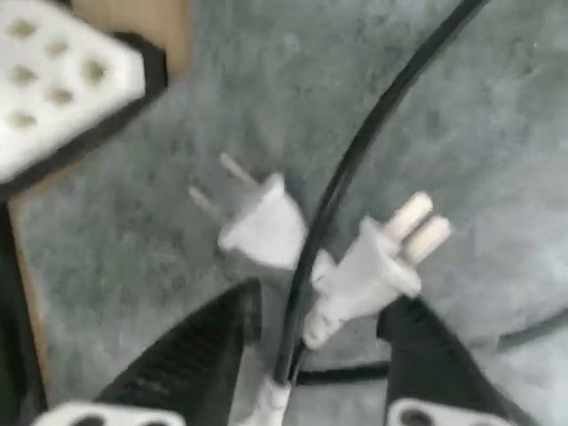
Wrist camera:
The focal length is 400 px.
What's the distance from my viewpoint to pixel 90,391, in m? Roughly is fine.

Around 0.15 m.

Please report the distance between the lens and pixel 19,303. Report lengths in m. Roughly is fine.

Around 0.13 m.

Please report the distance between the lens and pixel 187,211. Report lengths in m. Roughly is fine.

Around 0.13 m.

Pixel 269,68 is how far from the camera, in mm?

Around 112 mm.

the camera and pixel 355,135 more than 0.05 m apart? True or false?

True.

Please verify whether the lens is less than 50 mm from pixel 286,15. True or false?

False.

